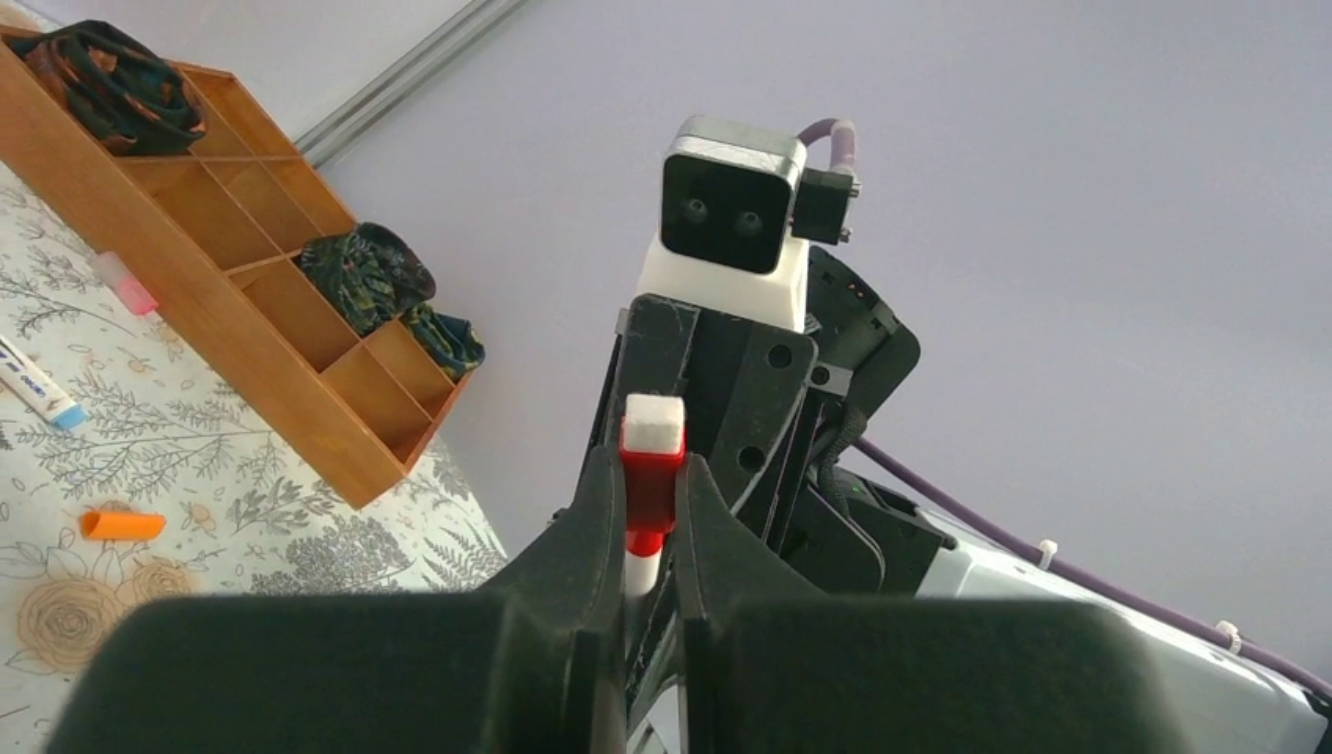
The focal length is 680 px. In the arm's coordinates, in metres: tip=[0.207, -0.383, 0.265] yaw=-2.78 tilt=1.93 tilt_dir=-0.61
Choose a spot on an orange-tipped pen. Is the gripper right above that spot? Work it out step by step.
Orange-tipped pen: at (109, 525)
Where the gripper would land: below the picture
Gap right in the picture ≈ -0.080 m
Gap up in the picture ≈ 0.146 m
Picture right, in the arm's axes = (cos(yaw), sin(yaw)) = (cos(-2.78), sin(-2.78)) = (-0.935, -0.354)
Picture up, in the arm's axes = (-sin(yaw), cos(yaw)) = (0.354, -0.935)
Move = gap right · picture right + gap up · picture up = -0.080 · (-0.935, -0.354) + 0.146 · (0.354, -0.935) = (0.126, -0.108) m
Goal = tip + move = (0.207, -0.383) + (0.126, -0.108) = (0.333, -0.491) m
Length of the move = √(0.126² + (-0.108)²) = 0.166 m
Lined up (within 0.02 m)? 0.166 ≥ 0.02, so no
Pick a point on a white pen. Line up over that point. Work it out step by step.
White pen: at (25, 377)
Where the gripper would land: below the picture
Gap right in the picture ≈ -0.159 m
Gap up in the picture ≈ 0.165 m
Picture right, in the arm's axes = (cos(yaw), sin(yaw)) = (cos(-2.78), sin(-2.78)) = (-0.935, -0.354)
Picture up, in the arm's axes = (-sin(yaw), cos(yaw)) = (0.354, -0.935)
Move = gap right · picture right + gap up · picture up = -0.159 · (-0.935, -0.354) + 0.165 · (0.354, -0.935) = (0.207, -0.098) m
Goal = tip + move = (0.207, -0.383) + (0.207, -0.098) = (0.414, -0.481) m
Length of the move = √(0.207² + (-0.098)²) = 0.229 m
Lined up to begin with (within 0.02 m)? 0.229 ≥ 0.02, so no
